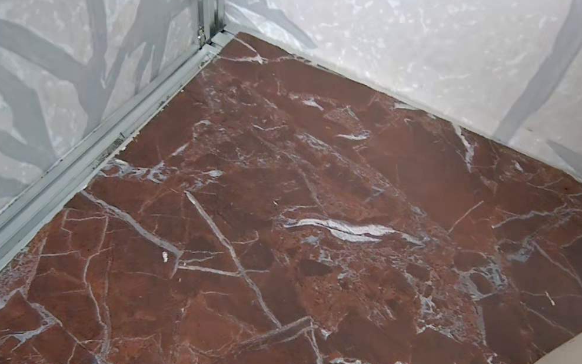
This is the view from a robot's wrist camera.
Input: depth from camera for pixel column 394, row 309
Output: around 12.3 in
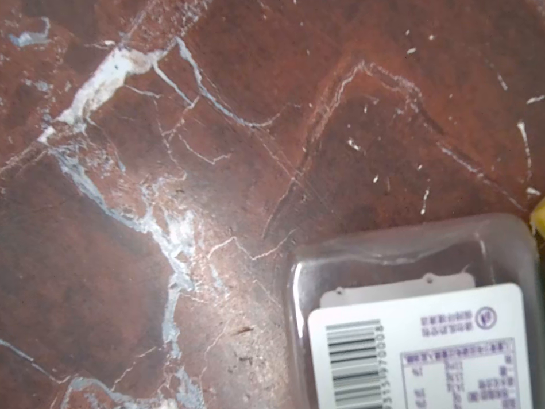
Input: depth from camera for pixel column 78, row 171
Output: around 6.4 in
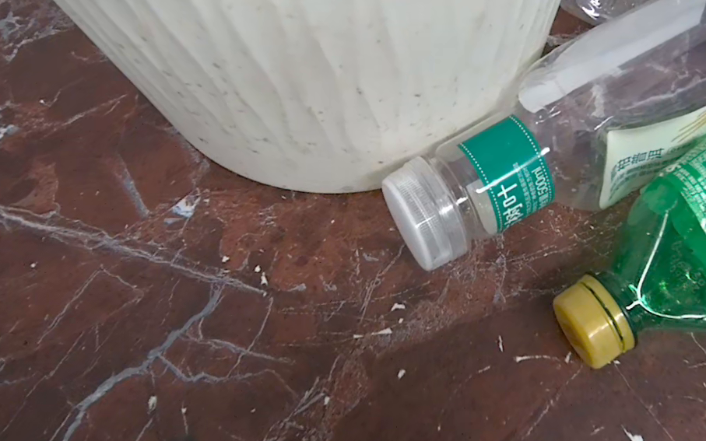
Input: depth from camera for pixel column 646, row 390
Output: around 7.9 in
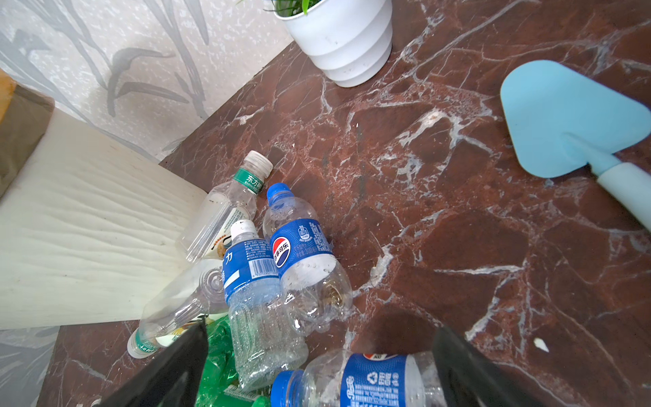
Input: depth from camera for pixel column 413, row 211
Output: around 8.7 in
